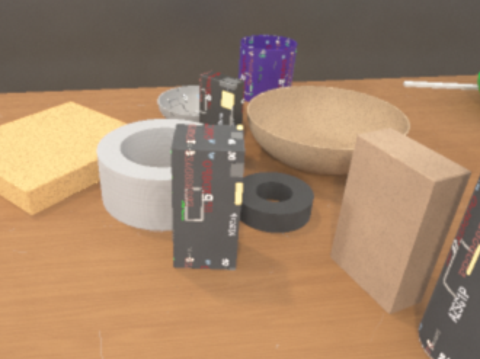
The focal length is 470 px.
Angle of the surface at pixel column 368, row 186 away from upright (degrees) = 0
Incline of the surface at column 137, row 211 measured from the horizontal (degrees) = 90
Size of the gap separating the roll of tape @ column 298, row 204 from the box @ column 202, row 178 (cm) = 2.1
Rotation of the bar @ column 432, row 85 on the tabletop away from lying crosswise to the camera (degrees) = 2
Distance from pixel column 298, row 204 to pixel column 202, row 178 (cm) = 11.6
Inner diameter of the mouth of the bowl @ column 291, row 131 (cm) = 15.3
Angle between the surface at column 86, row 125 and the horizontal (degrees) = 0
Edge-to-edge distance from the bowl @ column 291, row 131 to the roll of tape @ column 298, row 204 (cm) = 1.5
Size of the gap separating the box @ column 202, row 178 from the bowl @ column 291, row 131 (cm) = 9.3
